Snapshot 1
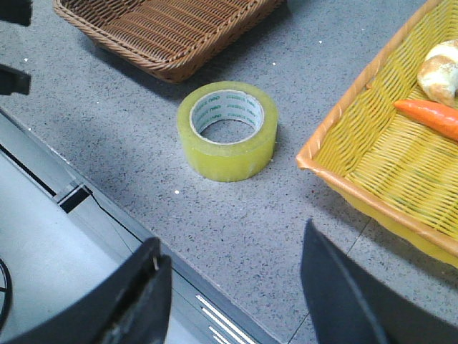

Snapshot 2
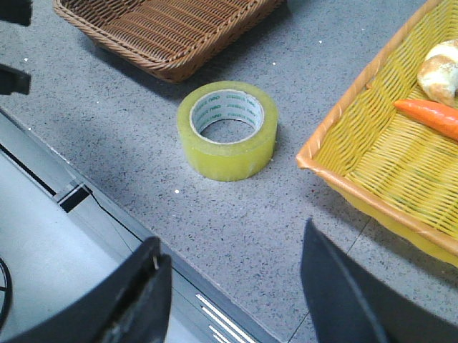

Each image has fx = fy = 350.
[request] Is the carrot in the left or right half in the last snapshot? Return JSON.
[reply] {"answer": "right"}
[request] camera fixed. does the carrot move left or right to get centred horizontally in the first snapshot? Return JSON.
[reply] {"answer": "left"}
